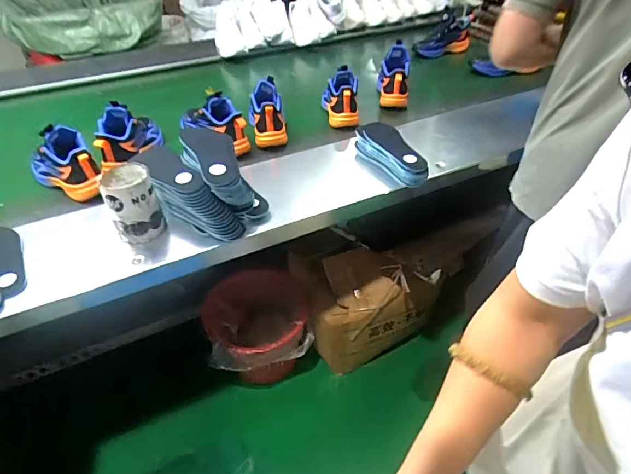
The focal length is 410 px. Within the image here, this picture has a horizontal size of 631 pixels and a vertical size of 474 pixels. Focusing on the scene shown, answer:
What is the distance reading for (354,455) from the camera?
3.728 feet

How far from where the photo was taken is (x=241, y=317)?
1.271 meters

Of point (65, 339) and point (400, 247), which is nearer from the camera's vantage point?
point (400, 247)

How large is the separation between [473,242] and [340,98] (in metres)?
0.508

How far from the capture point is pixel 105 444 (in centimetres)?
112.1

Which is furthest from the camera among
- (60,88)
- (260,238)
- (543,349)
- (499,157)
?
(60,88)

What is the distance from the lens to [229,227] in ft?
2.483

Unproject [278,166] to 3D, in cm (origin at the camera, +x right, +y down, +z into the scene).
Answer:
(-8.8, -16.7, 97.9)

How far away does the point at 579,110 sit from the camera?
72.7cm

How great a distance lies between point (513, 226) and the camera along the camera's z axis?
898 mm

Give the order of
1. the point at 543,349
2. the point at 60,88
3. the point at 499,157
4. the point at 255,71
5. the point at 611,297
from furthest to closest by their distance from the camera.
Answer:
1. the point at 255,71
2. the point at 60,88
3. the point at 499,157
4. the point at 543,349
5. the point at 611,297

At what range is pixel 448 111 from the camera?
4.068ft

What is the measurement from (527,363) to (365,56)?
2.015 m

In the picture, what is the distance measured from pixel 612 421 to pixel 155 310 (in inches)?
44.92

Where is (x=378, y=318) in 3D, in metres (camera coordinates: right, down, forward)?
(0.182, 0.236, 1.194)

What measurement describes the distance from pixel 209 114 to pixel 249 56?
2.983 ft

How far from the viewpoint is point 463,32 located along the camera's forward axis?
188.4 cm

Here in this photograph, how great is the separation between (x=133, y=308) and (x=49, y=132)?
51.5 cm

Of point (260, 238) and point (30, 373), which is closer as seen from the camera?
point (260, 238)

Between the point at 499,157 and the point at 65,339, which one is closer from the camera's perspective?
the point at 499,157

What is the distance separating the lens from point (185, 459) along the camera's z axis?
44.00 inches

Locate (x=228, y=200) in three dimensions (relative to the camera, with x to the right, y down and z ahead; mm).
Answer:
(-156, -66, 742)

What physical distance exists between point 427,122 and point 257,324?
2.607ft
